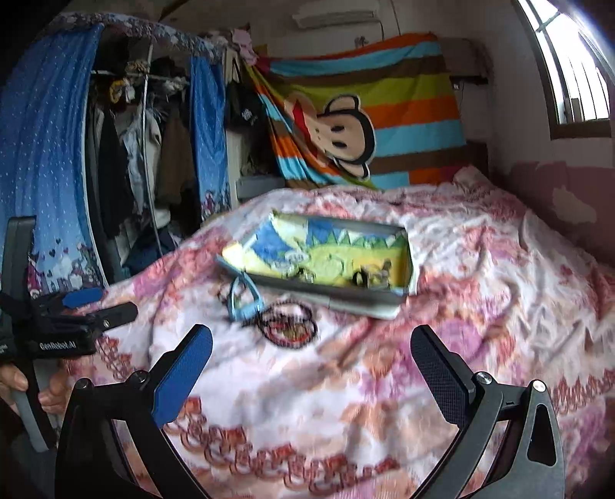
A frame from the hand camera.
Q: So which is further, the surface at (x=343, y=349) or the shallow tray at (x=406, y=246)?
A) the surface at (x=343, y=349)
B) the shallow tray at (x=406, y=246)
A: B
